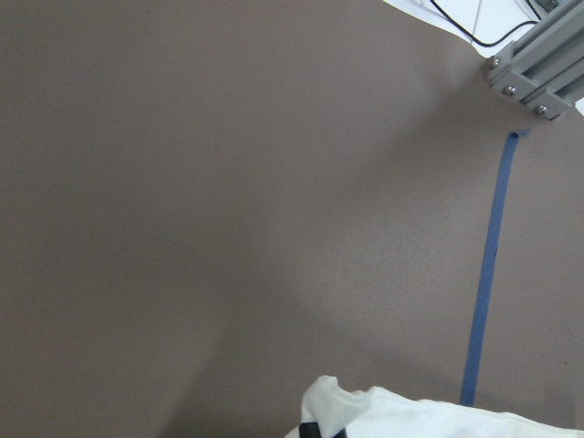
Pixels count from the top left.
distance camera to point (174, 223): 9.3 inches.
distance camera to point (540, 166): 13.2 inches.
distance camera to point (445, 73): 13.1 inches.
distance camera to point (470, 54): 13.7 inches.
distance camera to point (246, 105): 10.7 inches.
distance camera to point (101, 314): 8.3 inches.
